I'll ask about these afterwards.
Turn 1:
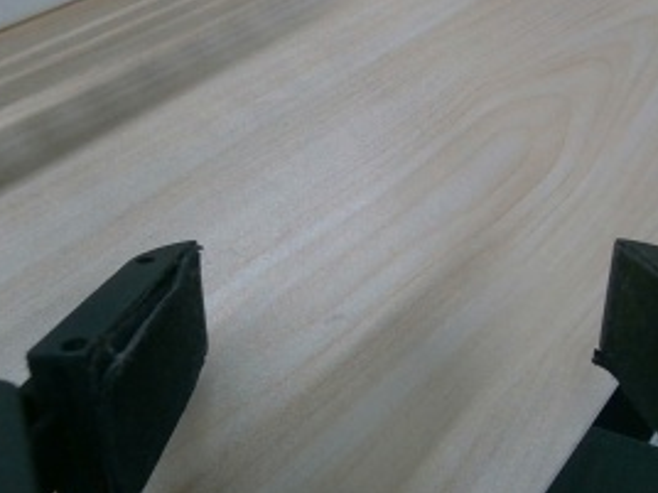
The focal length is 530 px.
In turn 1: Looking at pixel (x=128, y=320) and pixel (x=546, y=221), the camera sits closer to pixel (x=128, y=320).
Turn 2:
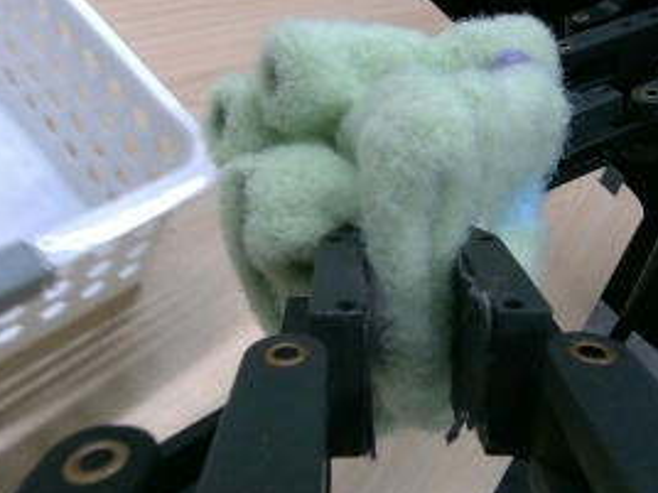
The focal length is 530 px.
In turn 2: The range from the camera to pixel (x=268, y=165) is 10.0 centimetres.
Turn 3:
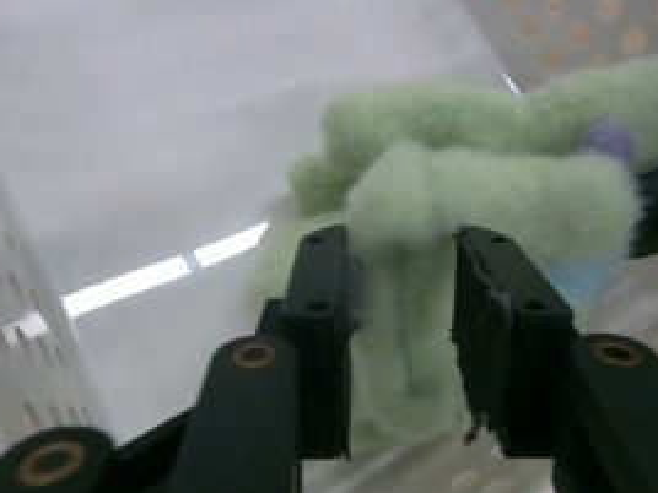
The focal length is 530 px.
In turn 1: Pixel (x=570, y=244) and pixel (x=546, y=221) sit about 0.9 centimetres from each other.
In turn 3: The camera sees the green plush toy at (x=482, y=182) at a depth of 9.7 centimetres.
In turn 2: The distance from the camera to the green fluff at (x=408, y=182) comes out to 8.5 centimetres.
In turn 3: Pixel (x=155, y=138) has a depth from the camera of 17.0 centimetres.
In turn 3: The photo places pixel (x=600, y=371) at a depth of 6.1 centimetres.
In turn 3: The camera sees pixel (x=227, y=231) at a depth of 16.7 centimetres.
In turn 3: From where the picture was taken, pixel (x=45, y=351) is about 10.0 centimetres away.
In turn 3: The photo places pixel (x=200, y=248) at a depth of 16.4 centimetres.
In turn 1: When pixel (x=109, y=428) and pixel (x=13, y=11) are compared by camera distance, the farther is pixel (x=13, y=11).
